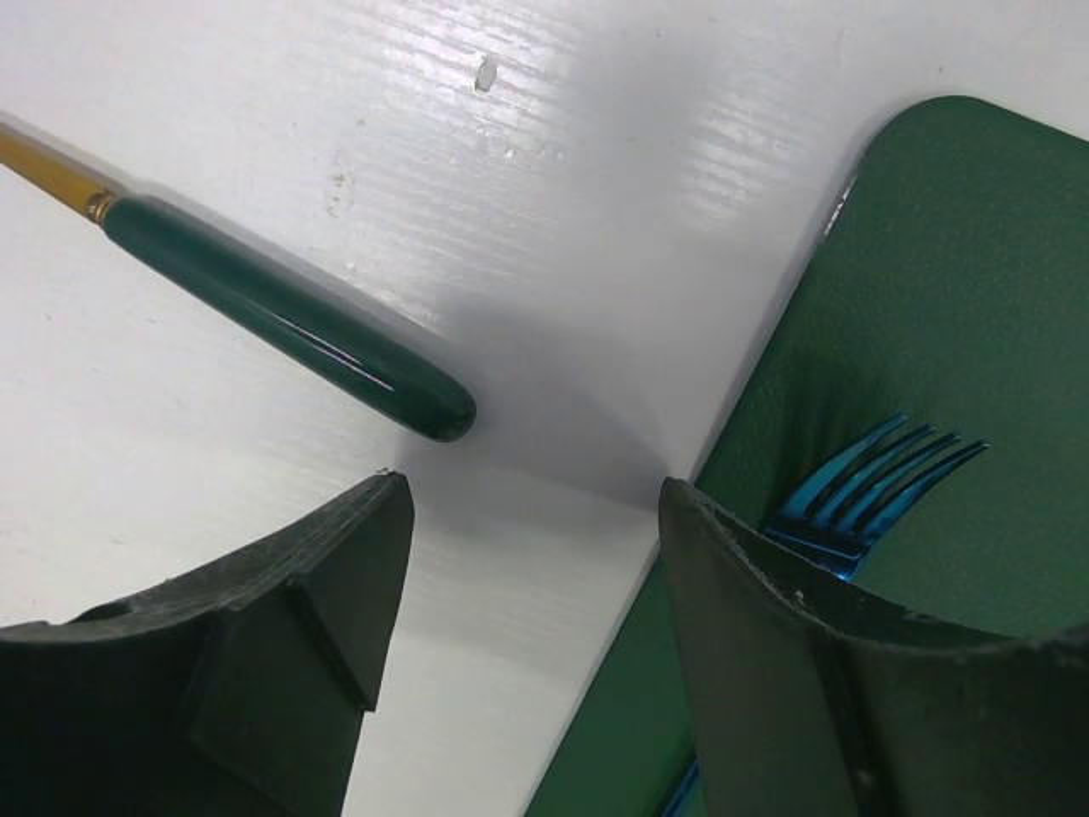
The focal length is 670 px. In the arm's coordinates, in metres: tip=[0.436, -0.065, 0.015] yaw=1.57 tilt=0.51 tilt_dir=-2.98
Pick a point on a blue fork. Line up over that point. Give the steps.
Blue fork: pixel (848, 502)
Where the gripper would land: (532, 481)
Gap right in the picture: about 0.069 m
Gap up in the picture: about 0.000 m
Picture right, in the arm's axes = (cos(yaw), sin(yaw)) = (cos(1.57), sin(1.57)) = (0.001, 1.000)
Picture up, in the arm's axes = (-sin(yaw), cos(yaw)) = (-1.000, 0.001)
Move = gap right * picture right + gap up * picture up = 0.069 * (0.001, 1.000) + 0.000 * (-1.000, 0.001) = (0.000, 0.069) m
Goal = tip + move = (0.436, -0.065) + (0.000, 0.069) = (0.436, 0.004) m
Length of the move = sqrt(0.000^2 + 0.069^2) = 0.069 m
Lined up already (within 0.02 m)? 0.069 >= 0.02, so no
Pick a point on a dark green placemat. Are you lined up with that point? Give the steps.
Dark green placemat: pixel (940, 305)
Where the gripper would land: (532, 481)
Gap right in the picture: about 0.079 m
Gap up in the picture: about 0.044 m
Picture right, in the arm's axes = (cos(yaw), sin(yaw)) = (cos(1.57), sin(1.57)) = (0.001, 1.000)
Picture up, in the arm's axes = (-sin(yaw), cos(yaw)) = (-1.000, 0.001)
Move = gap right * picture right + gap up * picture up = 0.079 * (0.001, 1.000) + 0.044 * (-1.000, 0.001) = (-0.044, 0.079) m
Goal = tip + move = (0.436, -0.065) + (-0.044, 0.079) = (0.392, 0.014) m
Length of the move = sqrt((-0.044)^2 + 0.079^2) = 0.090 m
Lined up (within 0.02 m)? 0.090 >= 0.02, so no
